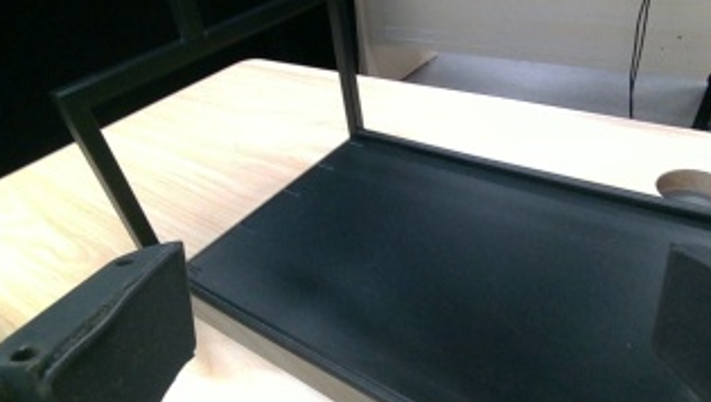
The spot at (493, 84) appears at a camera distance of 183 cm.
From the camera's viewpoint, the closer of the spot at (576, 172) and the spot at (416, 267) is the spot at (416, 267).
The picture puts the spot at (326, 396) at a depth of 22 cm.
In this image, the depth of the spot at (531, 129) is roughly 38 cm.
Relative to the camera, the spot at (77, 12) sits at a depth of 105 cm.
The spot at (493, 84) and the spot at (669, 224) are 168 cm apart.
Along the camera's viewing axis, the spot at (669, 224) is 25 cm out.
